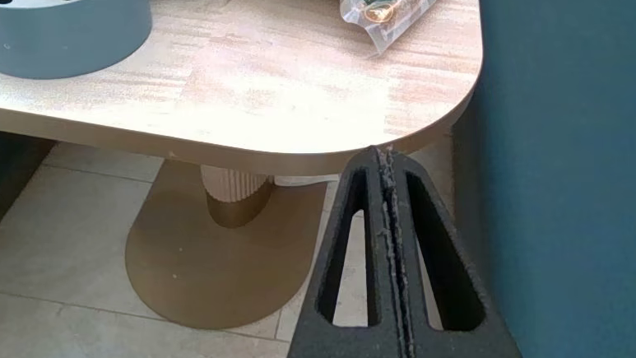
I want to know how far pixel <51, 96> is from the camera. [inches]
12.4 inches
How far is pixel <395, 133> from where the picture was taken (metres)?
0.309 metres
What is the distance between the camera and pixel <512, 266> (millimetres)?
631 millimetres
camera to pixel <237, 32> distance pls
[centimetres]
36.7 centimetres
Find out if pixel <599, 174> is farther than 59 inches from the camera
no
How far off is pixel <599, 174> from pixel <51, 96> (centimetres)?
68.3 centimetres
